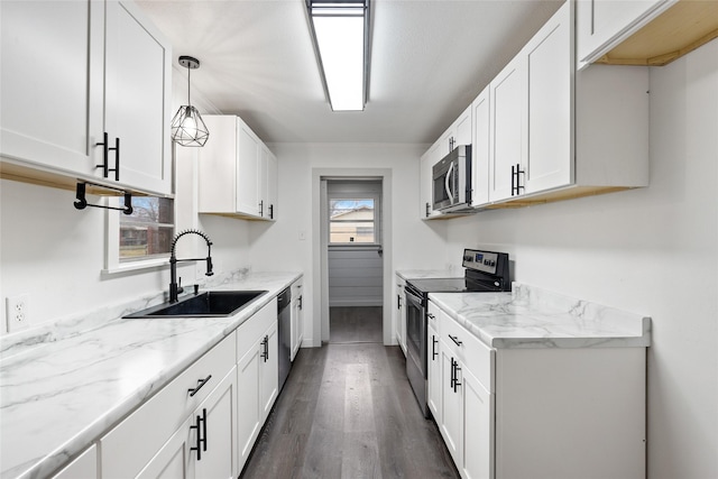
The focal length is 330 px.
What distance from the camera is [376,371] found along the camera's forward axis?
3.08m

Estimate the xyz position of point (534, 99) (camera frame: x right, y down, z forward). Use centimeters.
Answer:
(77, -61, 144)

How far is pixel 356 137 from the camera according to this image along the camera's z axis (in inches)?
141

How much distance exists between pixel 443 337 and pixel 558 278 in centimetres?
69

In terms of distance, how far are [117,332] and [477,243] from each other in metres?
2.64

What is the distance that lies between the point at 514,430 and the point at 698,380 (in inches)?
23.6

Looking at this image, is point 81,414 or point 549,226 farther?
point 549,226

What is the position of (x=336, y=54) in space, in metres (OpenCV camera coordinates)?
(-0.13, -1.03, 1.84)

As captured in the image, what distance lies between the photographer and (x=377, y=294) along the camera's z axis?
19.7ft

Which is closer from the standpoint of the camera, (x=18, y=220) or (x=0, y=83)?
(x=0, y=83)

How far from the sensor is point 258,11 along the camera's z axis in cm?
160

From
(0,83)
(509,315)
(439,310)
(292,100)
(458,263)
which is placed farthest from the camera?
(458,263)

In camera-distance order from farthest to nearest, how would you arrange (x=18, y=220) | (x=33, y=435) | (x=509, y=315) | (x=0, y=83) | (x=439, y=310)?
(x=439, y=310) → (x=509, y=315) → (x=18, y=220) → (x=0, y=83) → (x=33, y=435)

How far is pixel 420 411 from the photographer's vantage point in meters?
2.40

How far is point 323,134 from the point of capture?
346cm

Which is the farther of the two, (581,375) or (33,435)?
(581,375)

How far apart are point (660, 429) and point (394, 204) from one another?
2958mm

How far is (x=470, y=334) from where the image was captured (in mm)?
1467

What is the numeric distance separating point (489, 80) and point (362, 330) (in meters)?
3.29

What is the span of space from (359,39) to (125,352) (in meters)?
1.72

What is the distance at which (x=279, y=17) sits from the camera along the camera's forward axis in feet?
5.37

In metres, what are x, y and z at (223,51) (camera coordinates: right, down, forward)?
(-0.79, -1.11, 1.93)

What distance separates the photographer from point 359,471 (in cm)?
179
